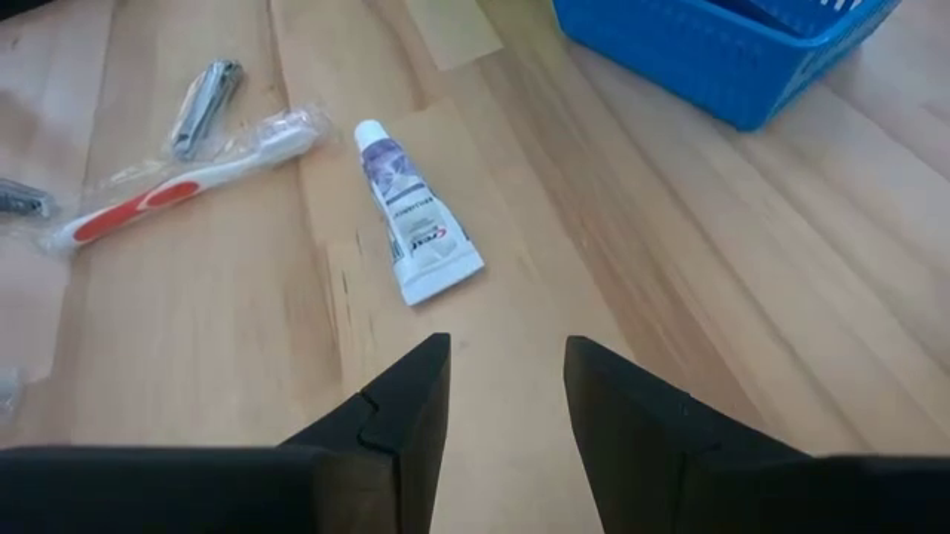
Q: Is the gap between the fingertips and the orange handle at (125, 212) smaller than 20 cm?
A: no
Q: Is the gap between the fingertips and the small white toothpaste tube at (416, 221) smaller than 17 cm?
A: yes
